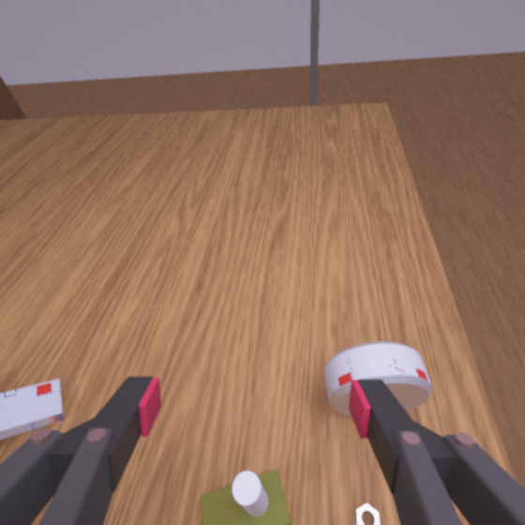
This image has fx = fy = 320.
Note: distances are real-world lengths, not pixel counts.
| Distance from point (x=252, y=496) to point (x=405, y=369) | 0.140 meters |
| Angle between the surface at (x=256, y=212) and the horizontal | 0° |
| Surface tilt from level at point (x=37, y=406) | 24° |
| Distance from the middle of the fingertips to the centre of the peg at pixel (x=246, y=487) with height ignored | 0.023 meters |
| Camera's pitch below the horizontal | 46° |
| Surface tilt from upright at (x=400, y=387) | 1° |
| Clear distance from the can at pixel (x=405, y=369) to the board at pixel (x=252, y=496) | 0.068 meters |
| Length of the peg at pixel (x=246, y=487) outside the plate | 0.063 meters |
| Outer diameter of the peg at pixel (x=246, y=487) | 0.018 meters |
